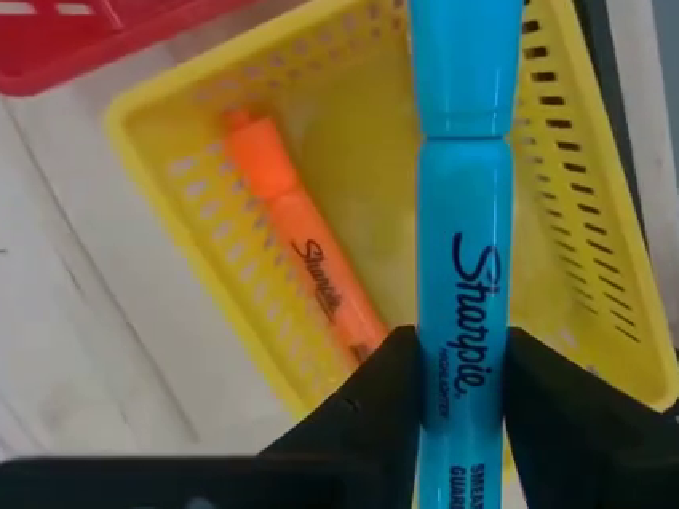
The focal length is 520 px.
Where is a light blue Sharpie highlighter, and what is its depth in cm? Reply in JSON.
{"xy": [468, 2], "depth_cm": 7.7}
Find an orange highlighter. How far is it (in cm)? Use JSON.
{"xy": [256, 149], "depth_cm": 16.2}
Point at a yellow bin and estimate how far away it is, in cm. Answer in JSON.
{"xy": [575, 238], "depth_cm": 17.4}
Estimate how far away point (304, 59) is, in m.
0.145
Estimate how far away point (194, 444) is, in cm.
21.8
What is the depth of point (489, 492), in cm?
9.6
